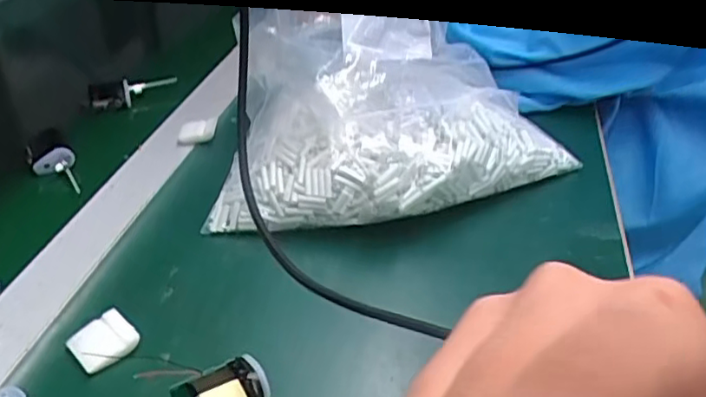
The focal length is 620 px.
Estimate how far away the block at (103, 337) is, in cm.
40.3
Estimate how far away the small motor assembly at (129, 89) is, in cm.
69.0
